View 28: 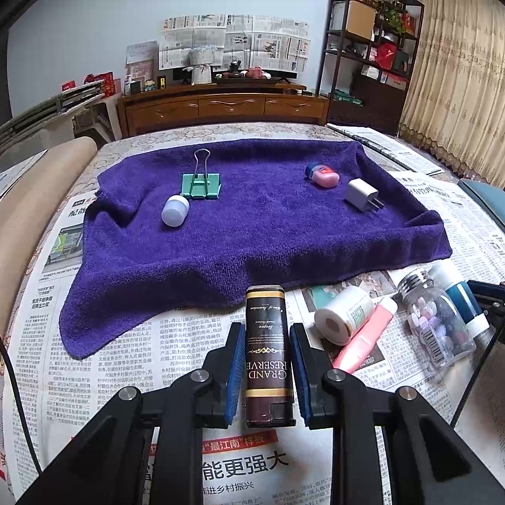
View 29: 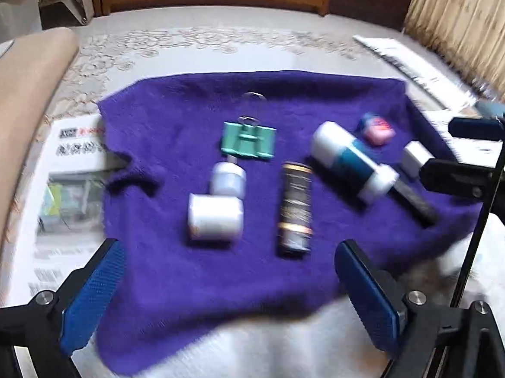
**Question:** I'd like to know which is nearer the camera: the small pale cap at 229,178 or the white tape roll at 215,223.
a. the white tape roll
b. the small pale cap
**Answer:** a

